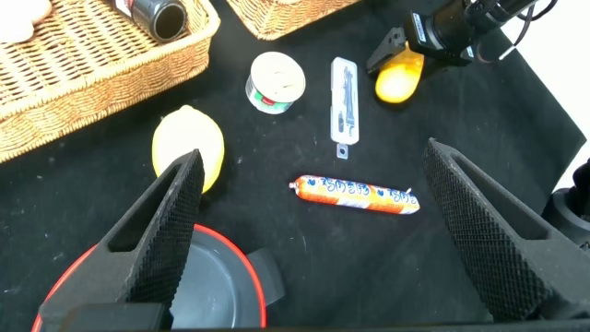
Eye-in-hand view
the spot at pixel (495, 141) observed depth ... 50.7 centimetres
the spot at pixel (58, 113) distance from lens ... 24.2 centimetres
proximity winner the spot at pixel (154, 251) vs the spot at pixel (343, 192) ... the spot at pixel (154, 251)
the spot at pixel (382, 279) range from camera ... 34.4 centimetres
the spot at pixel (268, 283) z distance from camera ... 23.9 centimetres
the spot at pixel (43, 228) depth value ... 24.4 centimetres
